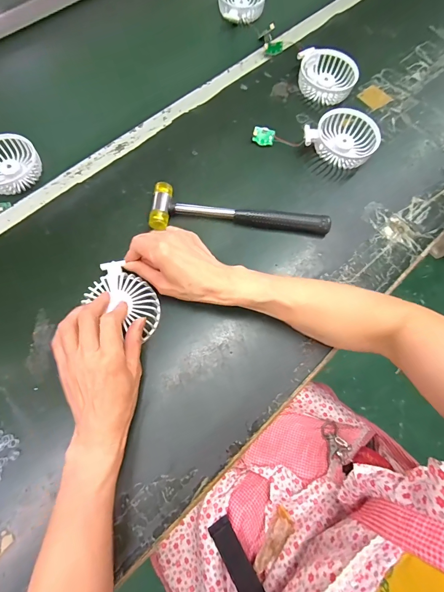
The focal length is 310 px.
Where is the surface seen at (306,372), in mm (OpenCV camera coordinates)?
(101, 91, 366)

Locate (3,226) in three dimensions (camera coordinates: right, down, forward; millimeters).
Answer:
(-297, -95, 417)

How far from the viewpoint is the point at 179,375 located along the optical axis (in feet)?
1.177

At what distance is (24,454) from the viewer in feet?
1.054

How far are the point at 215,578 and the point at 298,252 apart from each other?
39.3 cm

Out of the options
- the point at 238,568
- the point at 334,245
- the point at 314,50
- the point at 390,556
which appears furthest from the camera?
the point at 314,50

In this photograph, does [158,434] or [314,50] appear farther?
[314,50]

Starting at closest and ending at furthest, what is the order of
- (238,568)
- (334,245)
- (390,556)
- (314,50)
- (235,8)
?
(390,556)
(238,568)
(334,245)
(314,50)
(235,8)

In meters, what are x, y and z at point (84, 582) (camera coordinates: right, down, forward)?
(-0.114, 0.237, 0.254)

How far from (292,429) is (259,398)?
110mm

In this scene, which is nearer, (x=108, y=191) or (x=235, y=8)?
(x=108, y=191)

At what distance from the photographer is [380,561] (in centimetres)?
21.0

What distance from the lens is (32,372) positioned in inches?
13.76

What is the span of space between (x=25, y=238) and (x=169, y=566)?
43.3 centimetres

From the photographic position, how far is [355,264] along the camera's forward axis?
0.412m

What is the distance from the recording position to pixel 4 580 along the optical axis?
28.7 centimetres

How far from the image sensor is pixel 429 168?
0.478 meters

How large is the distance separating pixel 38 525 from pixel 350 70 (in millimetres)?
729

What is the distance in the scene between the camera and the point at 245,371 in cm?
36.4

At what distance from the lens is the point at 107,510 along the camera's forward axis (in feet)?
0.922

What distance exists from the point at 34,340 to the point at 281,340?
0.293 metres

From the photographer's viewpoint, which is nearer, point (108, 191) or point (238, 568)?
point (238, 568)

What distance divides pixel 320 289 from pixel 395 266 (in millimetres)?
146
